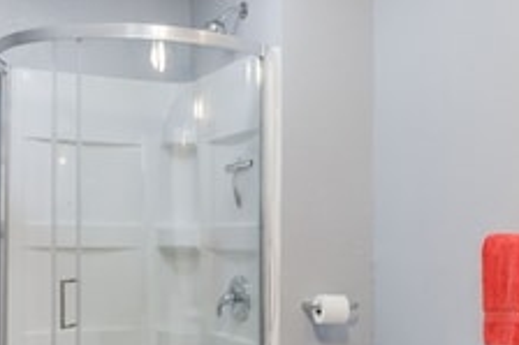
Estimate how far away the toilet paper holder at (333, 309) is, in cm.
291.0
